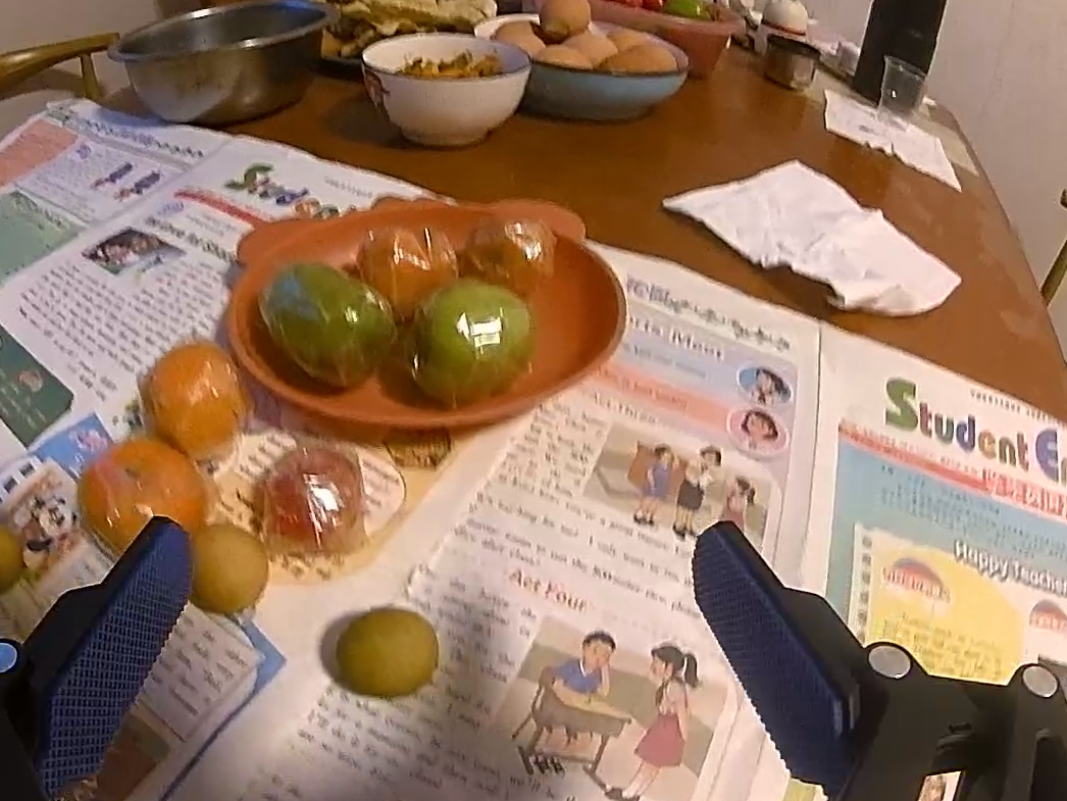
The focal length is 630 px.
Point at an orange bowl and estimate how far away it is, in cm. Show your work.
Location: (576, 310)
Edges: (225, 314), (625, 314)
Size in the image = 625 - 225 = 400 px
Actual size ≈ 15.6 cm
Depth = focal length * actual size / size in the image = 630 * 15.6 / 400 = 24.6 cm
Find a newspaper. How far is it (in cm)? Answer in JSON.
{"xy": [581, 798], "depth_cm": 13.3}
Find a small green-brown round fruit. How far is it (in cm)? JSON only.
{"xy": [389, 646], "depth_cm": 14.6}
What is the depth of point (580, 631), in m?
0.17
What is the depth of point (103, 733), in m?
0.07
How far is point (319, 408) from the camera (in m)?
0.20
